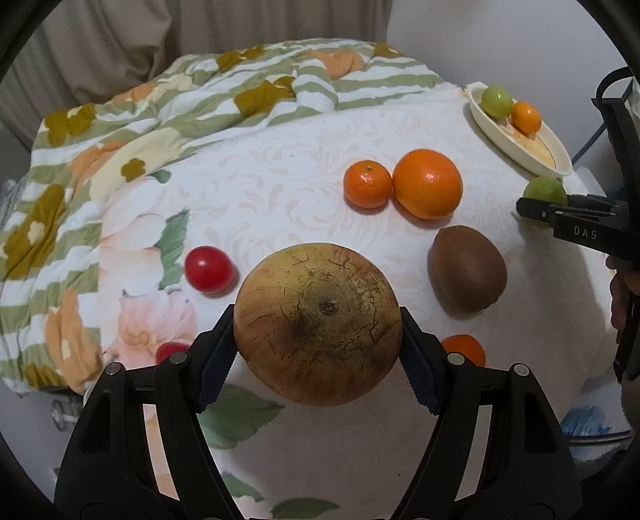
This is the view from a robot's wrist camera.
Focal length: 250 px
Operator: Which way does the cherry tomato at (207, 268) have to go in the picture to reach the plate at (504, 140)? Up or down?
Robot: Up
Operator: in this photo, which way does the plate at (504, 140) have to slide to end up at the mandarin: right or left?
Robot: Left
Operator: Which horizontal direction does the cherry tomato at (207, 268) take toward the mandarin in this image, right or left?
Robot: Right
